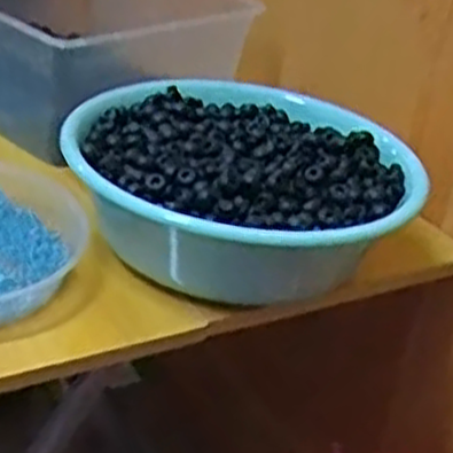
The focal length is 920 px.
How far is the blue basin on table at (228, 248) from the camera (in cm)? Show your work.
Edge pixels: (59, 149), (428, 190)
Actual span: about 31.3 cm
Apparent span = sqrt((428 - 59)^2 + (190 - 149)^2) = 371 px
Distance = focal length * actual span / apparent span = 920 * 31.3 / 371 = 77.6 cm
